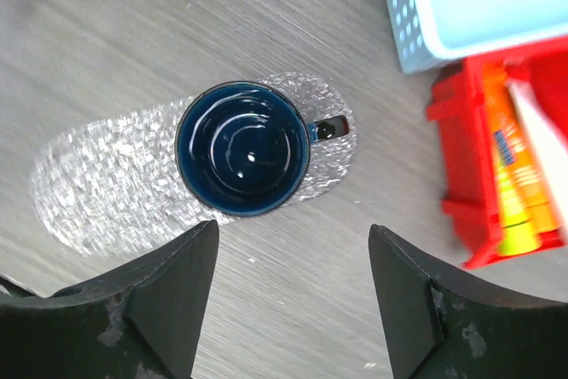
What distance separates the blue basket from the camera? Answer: About 12.7 inches.
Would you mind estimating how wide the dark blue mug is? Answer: About 3.4 inches.
